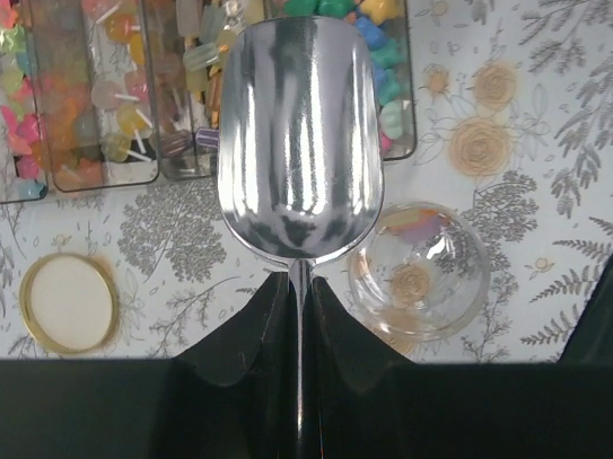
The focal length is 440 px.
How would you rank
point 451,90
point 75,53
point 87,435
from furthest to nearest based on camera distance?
point 75,53 → point 451,90 → point 87,435

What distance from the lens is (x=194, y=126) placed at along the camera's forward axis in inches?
13.09

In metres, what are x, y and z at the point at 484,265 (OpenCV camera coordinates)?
(0.125, 0.025, 0.312)

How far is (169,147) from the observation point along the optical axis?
331 millimetres

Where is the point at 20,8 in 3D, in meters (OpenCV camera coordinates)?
(-0.219, -0.170, 0.334)

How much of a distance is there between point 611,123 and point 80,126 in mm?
379

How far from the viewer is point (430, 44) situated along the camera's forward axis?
0.303 meters

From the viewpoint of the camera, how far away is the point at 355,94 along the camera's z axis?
113 mm

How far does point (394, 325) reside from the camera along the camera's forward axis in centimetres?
32.6

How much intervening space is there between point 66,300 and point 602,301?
1.339 ft

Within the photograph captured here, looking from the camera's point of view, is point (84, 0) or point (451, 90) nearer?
point (451, 90)

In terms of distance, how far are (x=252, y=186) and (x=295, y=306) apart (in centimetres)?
3.6

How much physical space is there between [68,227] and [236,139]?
304mm

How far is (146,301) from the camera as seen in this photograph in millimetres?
356

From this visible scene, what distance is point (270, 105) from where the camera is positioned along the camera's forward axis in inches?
4.38

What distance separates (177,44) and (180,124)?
57 mm

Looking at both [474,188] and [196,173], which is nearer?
[474,188]

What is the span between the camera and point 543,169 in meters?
0.300

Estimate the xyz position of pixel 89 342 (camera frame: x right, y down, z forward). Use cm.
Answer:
(-18.0, 9.4, 36.3)

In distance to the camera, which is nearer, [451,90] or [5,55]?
[451,90]

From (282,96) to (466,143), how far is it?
229 millimetres

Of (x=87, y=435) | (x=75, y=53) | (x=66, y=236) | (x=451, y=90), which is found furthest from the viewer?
(x=66, y=236)

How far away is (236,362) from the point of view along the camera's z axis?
3.00 inches
